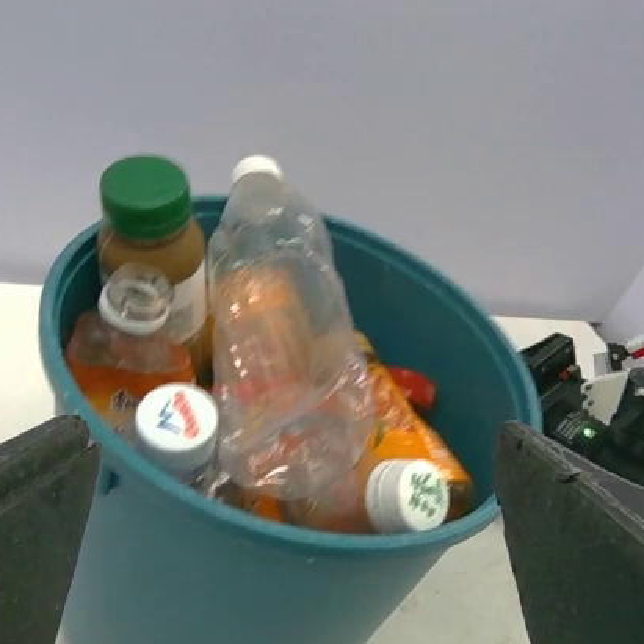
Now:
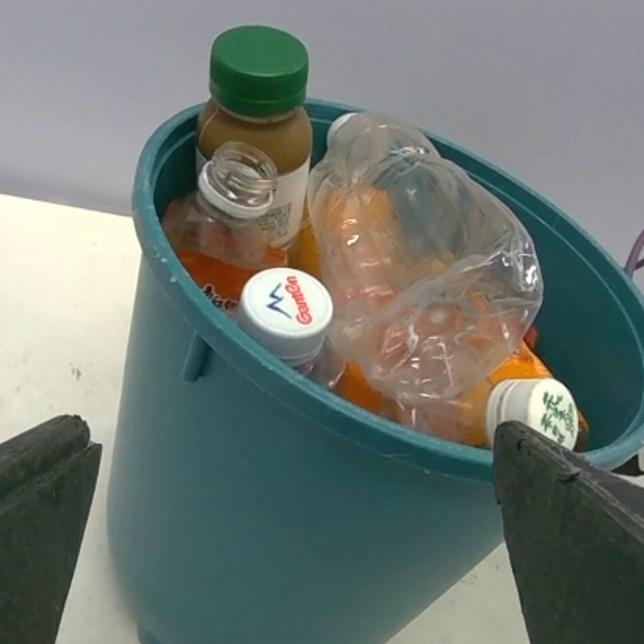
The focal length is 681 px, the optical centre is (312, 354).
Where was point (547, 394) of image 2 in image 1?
[415, 475]
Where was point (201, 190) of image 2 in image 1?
[102, 312]
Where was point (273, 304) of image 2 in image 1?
[163, 422]
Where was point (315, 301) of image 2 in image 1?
[201, 413]
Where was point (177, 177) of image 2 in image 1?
[84, 292]
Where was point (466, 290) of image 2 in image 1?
[331, 396]
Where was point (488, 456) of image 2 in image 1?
[363, 539]
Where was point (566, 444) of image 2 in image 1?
[436, 514]
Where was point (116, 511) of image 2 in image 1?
hidden
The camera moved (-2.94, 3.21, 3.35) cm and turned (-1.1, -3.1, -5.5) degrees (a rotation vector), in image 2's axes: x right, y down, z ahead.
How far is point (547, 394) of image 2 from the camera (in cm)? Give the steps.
Same point in image 1: (415, 475)
Lens distortion: small
Without the rotation = (415, 475) rotated by (1.1, 3.1, 5.5) degrees = (441, 474)
Shift in x = 441 - 547 = -106 px
Pixels from centre = 441 - 312 = 129 px
Depth = (focal length × move right - pixels from centre × move ahead) / shift = (681 × (-2.94) - 129 × 3.35) / (-106) = (-2002.14 - 432.15) / (-106) = -2434.29 / (-106) = 23.0 cm
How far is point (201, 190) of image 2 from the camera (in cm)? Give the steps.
Same point in image 1: (102, 312)
Lens distortion: small
Without the rotation = (102, 312) rotated by (1.1, 3.1, 5.5) degrees = (147, 282)
Shift in y = 282 - 190 = 92 px
Pixels from centre = 282 - 354 = -72 px
Depth = (focal length × move down - pixels from centre × move ahead) / shift = (681 × 3.21 - (-72) × 3.35) / 92 = (2186.01 - (-241.2)) / 92 = 2427.21 / 92 = 26.4 cm
